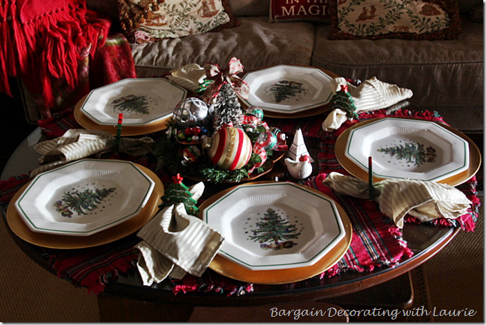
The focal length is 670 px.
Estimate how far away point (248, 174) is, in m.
1.429
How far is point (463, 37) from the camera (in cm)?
240.0
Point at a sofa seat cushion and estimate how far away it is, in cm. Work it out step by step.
Pixel: (228, 45)
Opposite edges: (134, 58), (313, 38)
Size in pixels = sqrt((313 - 134)**2 + (58 - 38)**2) = 180 px
Real size ~ 65.8 cm
Depth = focal length * real size / size in pixels = 670 * 65.8 / 180 = 244.9 cm
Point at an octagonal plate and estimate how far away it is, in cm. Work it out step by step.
Pixel: (275, 225)
Opposite edges: (203, 219), (343, 229)
Size in pixels = sqrt((343 - 203)**2 + (229 - 219)**2) = 140 px
Real size ~ 27.1 cm
Depth = focal length * real size / size in pixels = 670 * 27.1 / 140 = 129.7 cm
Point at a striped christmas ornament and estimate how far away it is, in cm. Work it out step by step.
Pixel: (230, 148)
Opposite edges: (207, 152), (250, 144)
Size in pixels = sqrt((250 - 207)**2 + (152 - 144)**2) = 44 px
Real size ~ 9.3 cm
Depth = focal length * real size / size in pixels = 670 * 9.3 / 44 = 141.6 cm
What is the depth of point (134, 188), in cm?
139.4
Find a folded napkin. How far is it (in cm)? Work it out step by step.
Pixel: (405, 197)
Opposite edges: (322, 183), (467, 208)
Size in pixels = sqrt((467 - 322)**2 + (208 - 183)**2) = 147 px
Real size ~ 28.8 cm
Depth = focal length * real size / size in pixels = 670 * 28.8 / 147 = 131.3 cm
